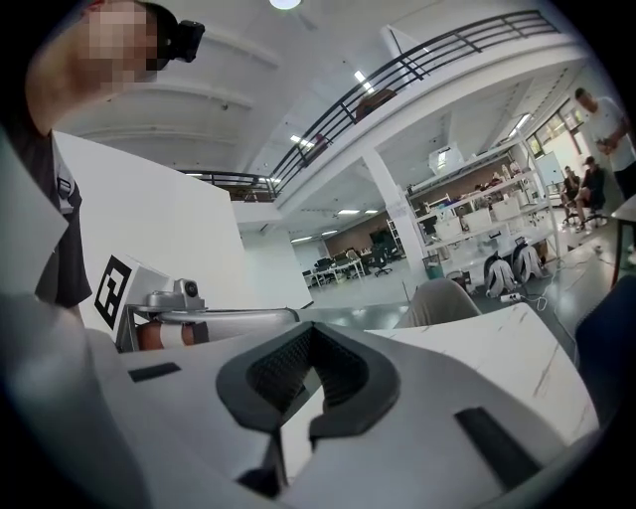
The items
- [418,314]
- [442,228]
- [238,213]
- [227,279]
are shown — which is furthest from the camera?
[238,213]

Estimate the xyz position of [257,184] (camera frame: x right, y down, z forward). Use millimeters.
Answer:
(-1647, -1862, 3811)

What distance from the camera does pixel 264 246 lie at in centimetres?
438.7

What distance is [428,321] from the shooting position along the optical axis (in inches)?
27.81

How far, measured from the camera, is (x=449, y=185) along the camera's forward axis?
4.39m

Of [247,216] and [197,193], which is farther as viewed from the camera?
[247,216]

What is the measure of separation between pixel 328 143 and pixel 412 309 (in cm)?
312.2

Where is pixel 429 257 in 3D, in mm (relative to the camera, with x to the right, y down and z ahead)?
(1413, 81, 1634)

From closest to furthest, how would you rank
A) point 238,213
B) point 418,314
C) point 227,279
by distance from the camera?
point 418,314
point 227,279
point 238,213

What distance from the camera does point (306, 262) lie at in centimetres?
602.8

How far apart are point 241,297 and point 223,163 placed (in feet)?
19.71

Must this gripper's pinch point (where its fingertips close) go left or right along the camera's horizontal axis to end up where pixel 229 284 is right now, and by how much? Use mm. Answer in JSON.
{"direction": "left", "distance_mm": 645}

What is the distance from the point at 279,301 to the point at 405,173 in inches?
200.54

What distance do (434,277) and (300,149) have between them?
335.2 cm

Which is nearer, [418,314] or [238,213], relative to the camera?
[418,314]

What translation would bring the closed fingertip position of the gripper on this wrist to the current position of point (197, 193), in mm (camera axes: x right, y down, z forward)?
(-991, -537, 904)

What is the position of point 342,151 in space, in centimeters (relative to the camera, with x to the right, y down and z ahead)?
(40.4, -161.5, 215.3)

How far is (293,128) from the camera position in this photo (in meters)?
4.18

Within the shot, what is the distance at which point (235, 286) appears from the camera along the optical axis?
1.03 metres

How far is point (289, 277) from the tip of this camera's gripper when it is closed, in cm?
466.9

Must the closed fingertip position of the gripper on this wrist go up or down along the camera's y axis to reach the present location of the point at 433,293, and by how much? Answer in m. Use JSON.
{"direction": "down", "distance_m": 0.180}

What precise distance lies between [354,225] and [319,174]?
3.67m

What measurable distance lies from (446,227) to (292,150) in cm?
326.7

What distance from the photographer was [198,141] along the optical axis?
3334 millimetres

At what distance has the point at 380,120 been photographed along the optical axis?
161.4cm

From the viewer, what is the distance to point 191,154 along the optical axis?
3.65 m

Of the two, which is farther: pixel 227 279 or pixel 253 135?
pixel 253 135
